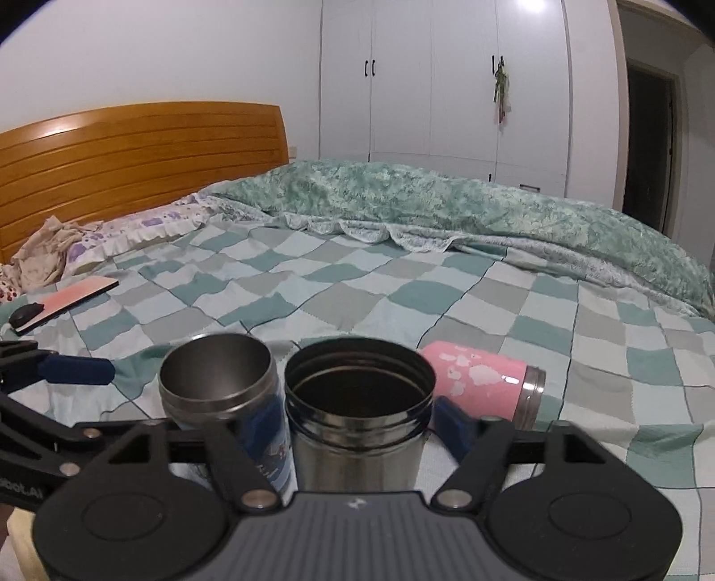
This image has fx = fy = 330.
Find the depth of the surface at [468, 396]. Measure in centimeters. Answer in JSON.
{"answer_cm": 25}
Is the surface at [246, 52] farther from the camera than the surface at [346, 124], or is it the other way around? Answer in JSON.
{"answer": "surface at [346, 124]"}
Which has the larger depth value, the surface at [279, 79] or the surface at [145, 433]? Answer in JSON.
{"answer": "surface at [279, 79]"}
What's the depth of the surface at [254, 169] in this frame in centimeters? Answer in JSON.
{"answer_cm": 166}
